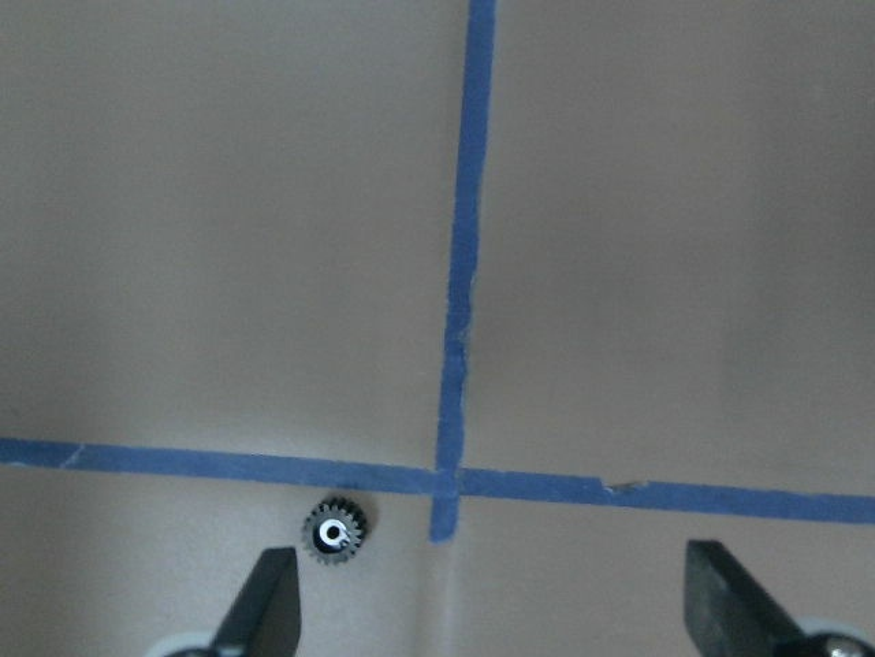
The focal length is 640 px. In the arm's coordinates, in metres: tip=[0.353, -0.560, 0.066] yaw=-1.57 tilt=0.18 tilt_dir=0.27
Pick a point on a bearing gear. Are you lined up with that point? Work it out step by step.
Bearing gear: at (335, 526)
Spot straight below the gripper: (483, 501)
Offset right in the picture ≈ -0.054 m
Offset up in the picture ≈ -0.008 m
Picture right, in the arm's axes = (cos(yaw), sin(yaw)) = (cos(-1.57), sin(-1.57)) = (0.001, -1.000)
Picture up, in the arm's axes = (-sin(yaw), cos(yaw)) = (1.000, 0.001)
Move = offset right × picture right + offset up × picture up = -0.054 × (0.001, -1.000) + (-0.008) × (1.000, 0.001) = (-0.008, 0.054) m
Goal = tip + move = (0.353, -0.560) + (-0.008, 0.054) = (0.345, -0.506) m
Distance to move = √((-0.008)² + 0.054²) = 0.055 m
Lined up (within 0.02 m)? 0.055 ≥ 0.02, so no
